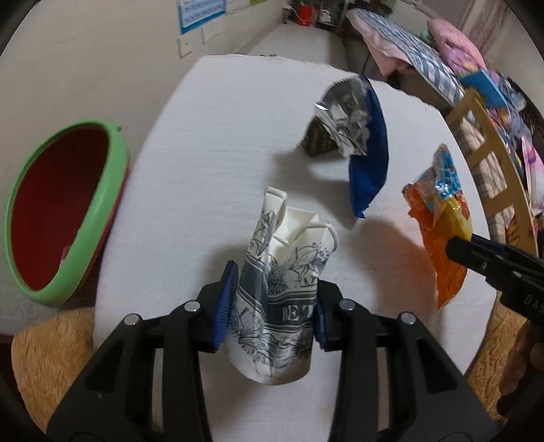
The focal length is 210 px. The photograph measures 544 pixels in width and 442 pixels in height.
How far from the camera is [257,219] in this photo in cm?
18.0

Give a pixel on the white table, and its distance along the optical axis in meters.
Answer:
[204,170], 0.194 meters

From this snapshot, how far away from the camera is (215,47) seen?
0.75 meters

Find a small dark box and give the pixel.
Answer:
[318, 141]

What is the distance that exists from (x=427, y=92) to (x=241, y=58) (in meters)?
0.62

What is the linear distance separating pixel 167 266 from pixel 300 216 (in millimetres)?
118

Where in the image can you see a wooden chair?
(490, 163)

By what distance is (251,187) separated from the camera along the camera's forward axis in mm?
192

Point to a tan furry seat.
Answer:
(48,340)

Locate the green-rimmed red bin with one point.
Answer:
(68, 218)

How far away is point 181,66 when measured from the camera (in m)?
0.59

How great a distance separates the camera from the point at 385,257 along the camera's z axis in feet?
0.58

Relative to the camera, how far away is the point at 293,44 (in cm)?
130.8

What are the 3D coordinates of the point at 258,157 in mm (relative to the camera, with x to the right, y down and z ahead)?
(-12, -57, 207)

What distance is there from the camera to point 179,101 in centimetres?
23.5

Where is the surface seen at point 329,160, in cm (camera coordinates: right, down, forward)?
(6.4, -5.7, 21.6)

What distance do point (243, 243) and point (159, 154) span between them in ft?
0.44

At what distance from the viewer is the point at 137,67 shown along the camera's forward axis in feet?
1.29

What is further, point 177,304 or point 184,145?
point 184,145

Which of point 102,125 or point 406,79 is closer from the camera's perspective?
point 102,125

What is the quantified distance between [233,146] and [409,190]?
0.18m

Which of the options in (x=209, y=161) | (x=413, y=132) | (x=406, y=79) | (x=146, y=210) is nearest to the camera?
(x=146, y=210)
